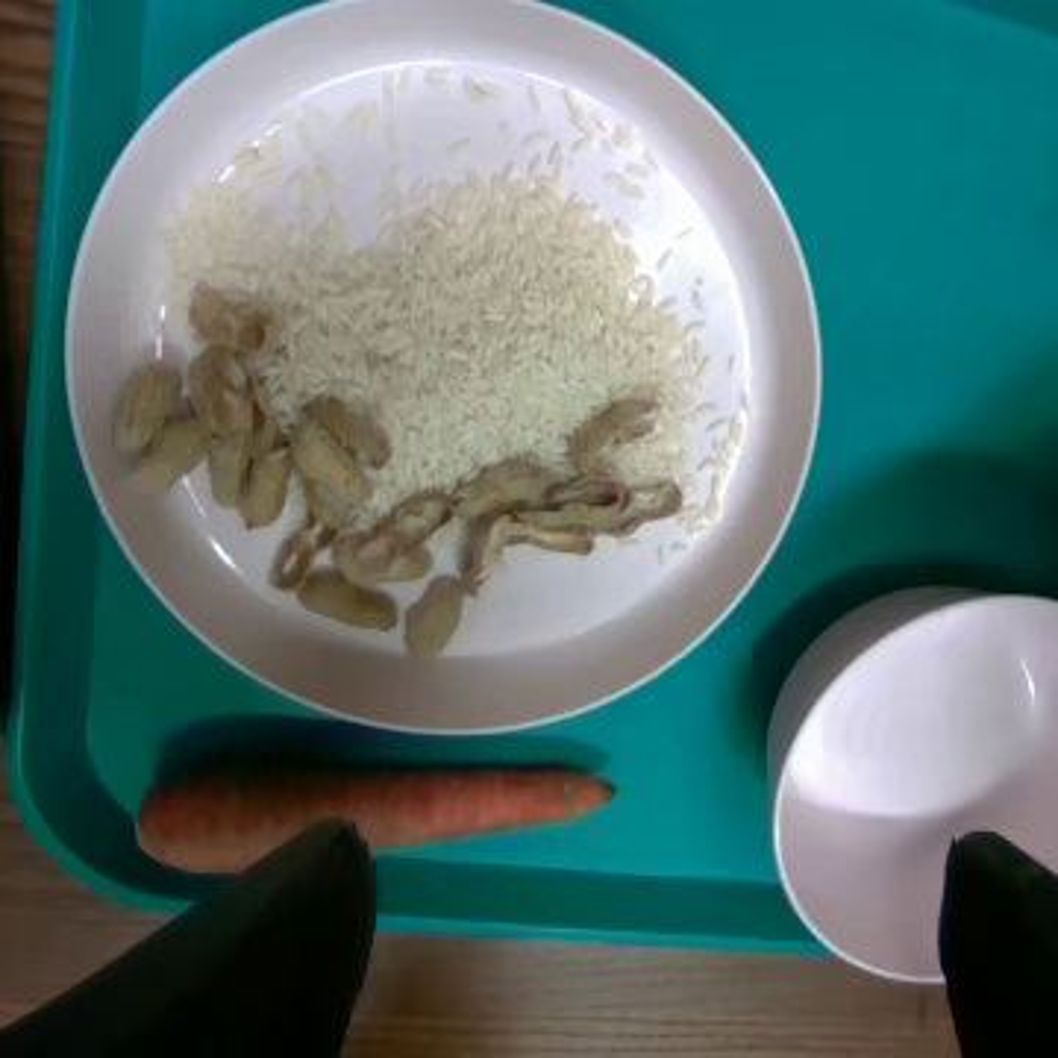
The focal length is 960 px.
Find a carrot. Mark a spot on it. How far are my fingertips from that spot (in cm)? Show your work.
Where the fingertips would meet: at (651, 869), depth ≈ 9.5 cm
Carrot: at (218, 818), depth ≈ 25.4 cm
Forward = object depth − fingertip depth = 25.4 − 9.5 = 15.9 cm
Right of the fingertips ≈ -11.7 cm
Down from the fingertips ≈ 4.3 cm
Total distance = √(forward² + right² + down²) = √(15.9² + (-11.7)² + 4.3²) = 20.2 cm
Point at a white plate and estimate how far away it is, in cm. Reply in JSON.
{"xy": [577, 621], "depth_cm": 27.7}
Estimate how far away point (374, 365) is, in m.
0.238
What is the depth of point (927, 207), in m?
0.272
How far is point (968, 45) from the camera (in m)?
0.263
